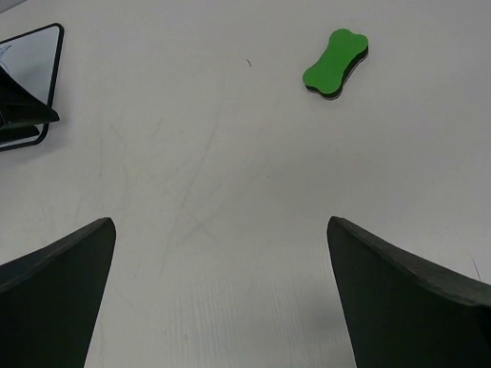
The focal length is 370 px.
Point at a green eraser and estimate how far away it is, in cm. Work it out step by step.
Location: (326, 77)
Edges: (316, 92), (356, 34)
Size in the image = sqrt((356 - 316)**2 + (92 - 34)**2) = 70 px
Physical size ~ 7.4 cm
Distance from the camera = focal length * physical size / size in the image = 370 * 7.4 / 70 = 39.1 cm
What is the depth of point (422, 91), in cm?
35.4
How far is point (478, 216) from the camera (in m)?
0.308
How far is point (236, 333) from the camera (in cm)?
35.5
